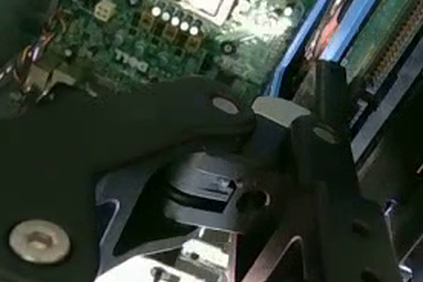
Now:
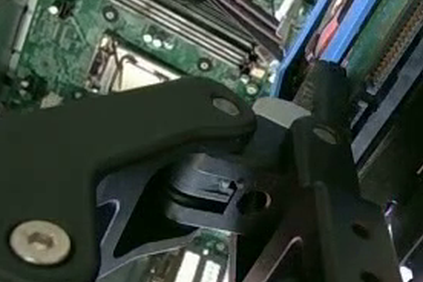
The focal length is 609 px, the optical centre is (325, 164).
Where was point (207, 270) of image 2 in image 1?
hidden
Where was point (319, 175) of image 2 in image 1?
on the gripper
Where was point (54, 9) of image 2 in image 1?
out of view
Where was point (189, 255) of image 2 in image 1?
hidden
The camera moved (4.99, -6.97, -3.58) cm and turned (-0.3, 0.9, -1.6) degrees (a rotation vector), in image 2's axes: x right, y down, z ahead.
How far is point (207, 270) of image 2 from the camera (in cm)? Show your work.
In image 1: hidden, so can't triangulate
Depth ~ 52.9 cm
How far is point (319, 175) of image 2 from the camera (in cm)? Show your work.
In image 1: it moves with the camera, so can't triangulate
Depth ~ 10.2 cm
